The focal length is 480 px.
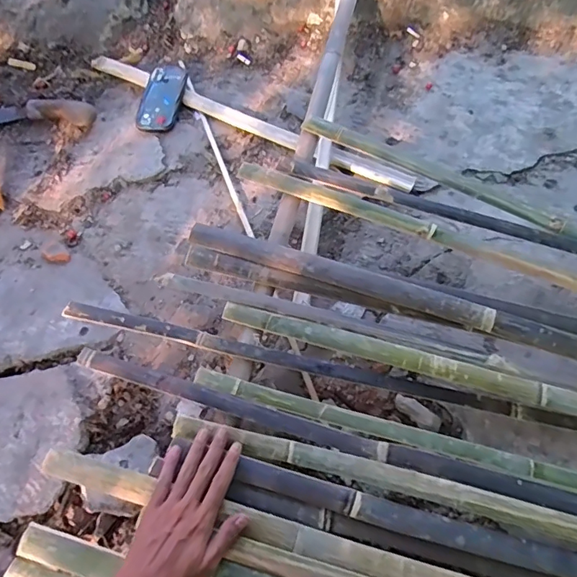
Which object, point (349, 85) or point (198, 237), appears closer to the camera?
point (198, 237)

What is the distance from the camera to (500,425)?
2.217 ft

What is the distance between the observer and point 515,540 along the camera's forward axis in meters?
0.562

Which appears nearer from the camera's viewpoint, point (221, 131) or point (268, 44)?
point (221, 131)

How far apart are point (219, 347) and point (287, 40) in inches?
31.67

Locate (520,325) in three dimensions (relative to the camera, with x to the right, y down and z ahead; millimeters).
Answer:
(317, 51, 661)

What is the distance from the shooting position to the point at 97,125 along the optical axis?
3.376 feet

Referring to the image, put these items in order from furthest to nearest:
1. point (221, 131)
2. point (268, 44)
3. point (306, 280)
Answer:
point (268, 44)
point (221, 131)
point (306, 280)

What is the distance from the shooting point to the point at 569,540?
21.97 inches

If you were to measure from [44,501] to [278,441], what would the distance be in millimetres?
317

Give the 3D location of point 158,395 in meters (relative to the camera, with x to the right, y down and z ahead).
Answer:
(-0.195, 0.161, 0.725)

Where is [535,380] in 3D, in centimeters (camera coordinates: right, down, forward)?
(32.3, 12.1, 63.3)

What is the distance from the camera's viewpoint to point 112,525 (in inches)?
25.22

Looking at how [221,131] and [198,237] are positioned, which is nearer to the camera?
[198,237]

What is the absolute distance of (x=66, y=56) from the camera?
3.700ft

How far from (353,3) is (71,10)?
66.6cm

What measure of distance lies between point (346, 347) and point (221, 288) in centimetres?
19.9

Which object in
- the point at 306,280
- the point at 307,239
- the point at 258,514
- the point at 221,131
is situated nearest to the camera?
the point at 258,514

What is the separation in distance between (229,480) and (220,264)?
0.994 feet

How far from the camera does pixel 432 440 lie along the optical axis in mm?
610

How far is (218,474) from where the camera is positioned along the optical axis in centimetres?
58.3

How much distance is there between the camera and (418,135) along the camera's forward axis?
96.5cm

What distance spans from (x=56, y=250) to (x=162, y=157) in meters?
0.273
